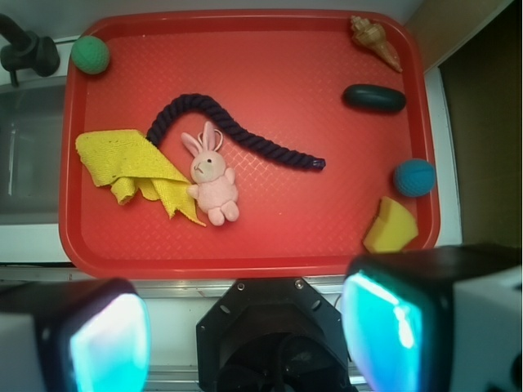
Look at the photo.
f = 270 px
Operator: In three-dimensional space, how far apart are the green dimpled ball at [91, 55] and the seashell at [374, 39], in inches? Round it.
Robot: ~13 inches
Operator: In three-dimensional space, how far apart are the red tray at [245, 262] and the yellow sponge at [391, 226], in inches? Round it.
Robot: ~6 inches
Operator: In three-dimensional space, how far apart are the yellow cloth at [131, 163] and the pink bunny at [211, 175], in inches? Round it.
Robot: ~3 inches
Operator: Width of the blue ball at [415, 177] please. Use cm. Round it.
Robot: 4 centimetres or so.
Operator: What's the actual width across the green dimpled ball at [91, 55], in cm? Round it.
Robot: Probably around 4 centimetres.
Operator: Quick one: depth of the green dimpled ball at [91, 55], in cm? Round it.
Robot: Somewhere near 29 centimetres.
